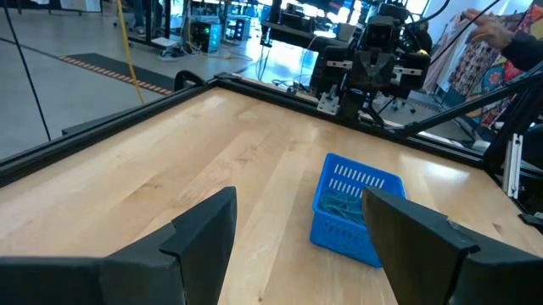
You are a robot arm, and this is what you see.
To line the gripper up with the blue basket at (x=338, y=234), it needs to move 6.0 cm to the right.
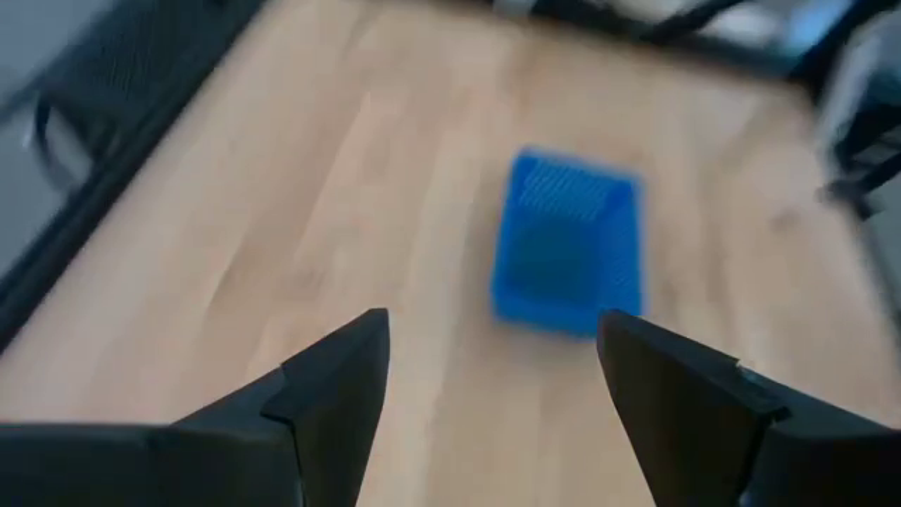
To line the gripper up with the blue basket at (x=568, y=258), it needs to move 8.8 cm to the right.
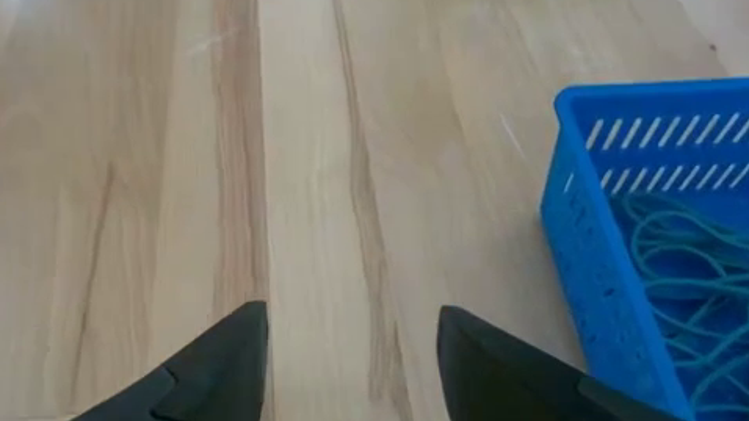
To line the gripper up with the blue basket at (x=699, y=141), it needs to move 13.5 cm to the right.
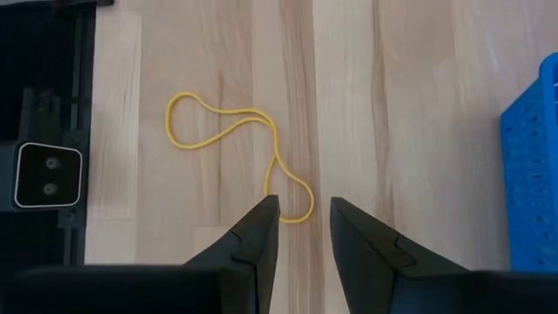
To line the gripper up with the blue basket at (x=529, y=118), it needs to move 11.3 cm to the right.
